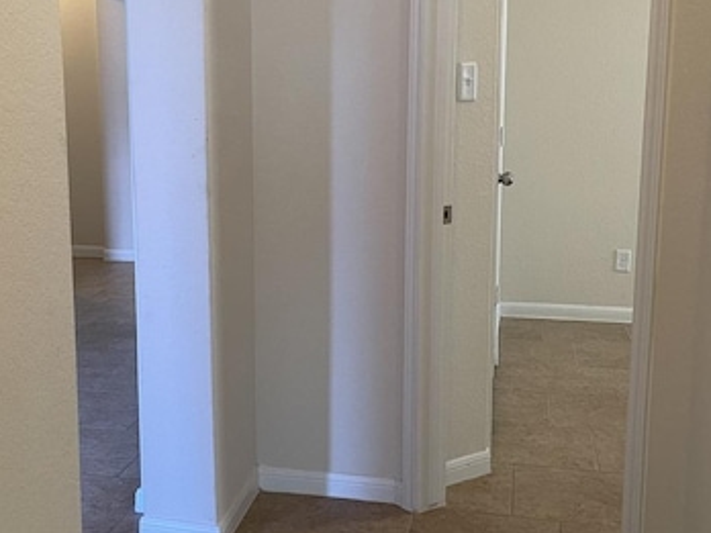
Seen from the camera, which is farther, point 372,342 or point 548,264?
point 548,264

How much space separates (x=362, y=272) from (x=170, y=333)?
0.65m

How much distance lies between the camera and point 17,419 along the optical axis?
1.51 m

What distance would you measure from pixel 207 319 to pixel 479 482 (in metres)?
1.20

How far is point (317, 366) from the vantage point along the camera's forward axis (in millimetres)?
3017

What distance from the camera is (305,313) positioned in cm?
299

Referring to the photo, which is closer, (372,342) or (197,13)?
(197,13)

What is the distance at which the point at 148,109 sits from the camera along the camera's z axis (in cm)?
251

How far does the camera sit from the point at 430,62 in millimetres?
2697

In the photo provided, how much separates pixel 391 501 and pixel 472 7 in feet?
5.17

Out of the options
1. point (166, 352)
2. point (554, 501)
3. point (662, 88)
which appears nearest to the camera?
point (662, 88)

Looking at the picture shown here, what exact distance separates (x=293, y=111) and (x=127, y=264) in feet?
14.8

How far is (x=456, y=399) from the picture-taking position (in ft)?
10.5

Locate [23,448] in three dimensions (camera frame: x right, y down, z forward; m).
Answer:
(-0.56, 0.30, 1.54)

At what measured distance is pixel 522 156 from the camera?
541cm

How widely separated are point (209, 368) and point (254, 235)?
0.53 metres

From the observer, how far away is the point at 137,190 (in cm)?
257

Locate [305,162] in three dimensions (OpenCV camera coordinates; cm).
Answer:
(-16, -32, 291)

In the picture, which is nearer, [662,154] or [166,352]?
[662,154]

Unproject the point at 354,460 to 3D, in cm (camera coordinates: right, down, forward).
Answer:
(-1, 62, 304)

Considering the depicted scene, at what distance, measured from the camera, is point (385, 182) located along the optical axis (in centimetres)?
287

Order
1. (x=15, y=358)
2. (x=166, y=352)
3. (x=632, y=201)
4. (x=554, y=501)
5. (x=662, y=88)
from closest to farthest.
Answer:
(x=15, y=358)
(x=662, y=88)
(x=166, y=352)
(x=554, y=501)
(x=632, y=201)

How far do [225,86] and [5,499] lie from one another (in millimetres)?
1462
